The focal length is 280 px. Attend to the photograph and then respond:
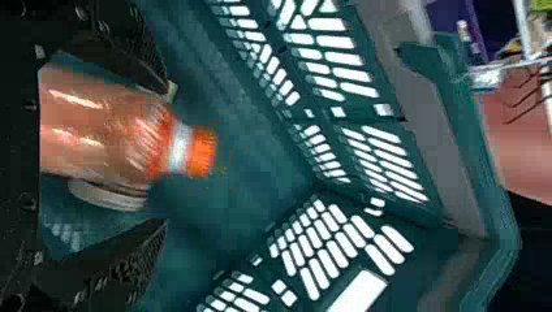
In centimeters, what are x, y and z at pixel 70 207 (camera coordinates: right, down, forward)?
(-21.1, 5.4, 28.8)

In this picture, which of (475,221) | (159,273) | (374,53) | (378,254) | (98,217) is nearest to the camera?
(374,53)

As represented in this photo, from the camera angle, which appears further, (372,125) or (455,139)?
(372,125)

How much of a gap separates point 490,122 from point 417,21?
2696 millimetres

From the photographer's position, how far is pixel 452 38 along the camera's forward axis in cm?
14.9

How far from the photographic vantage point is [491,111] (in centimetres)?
224.5

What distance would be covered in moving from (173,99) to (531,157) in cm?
336.1

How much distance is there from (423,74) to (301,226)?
24.2 cm

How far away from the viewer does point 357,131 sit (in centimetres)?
25.5

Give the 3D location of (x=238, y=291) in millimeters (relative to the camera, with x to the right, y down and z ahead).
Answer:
(-43, 158, 324)

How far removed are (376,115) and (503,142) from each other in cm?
285.0

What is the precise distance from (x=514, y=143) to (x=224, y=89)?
3.012 meters

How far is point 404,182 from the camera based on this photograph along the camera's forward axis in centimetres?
25.2

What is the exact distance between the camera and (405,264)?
240 mm

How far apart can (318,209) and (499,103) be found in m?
2.626

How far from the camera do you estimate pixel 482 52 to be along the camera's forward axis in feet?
4.214

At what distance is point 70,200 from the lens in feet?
0.941

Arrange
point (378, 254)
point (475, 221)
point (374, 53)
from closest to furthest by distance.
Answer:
1. point (374, 53)
2. point (475, 221)
3. point (378, 254)

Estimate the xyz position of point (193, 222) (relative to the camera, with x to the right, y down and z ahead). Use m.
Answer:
(-0.102, 0.084, 0.346)

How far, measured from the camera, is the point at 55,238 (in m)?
0.285

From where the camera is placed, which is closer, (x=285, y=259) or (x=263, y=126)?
(x=285, y=259)

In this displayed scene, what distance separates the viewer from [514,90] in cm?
231.0
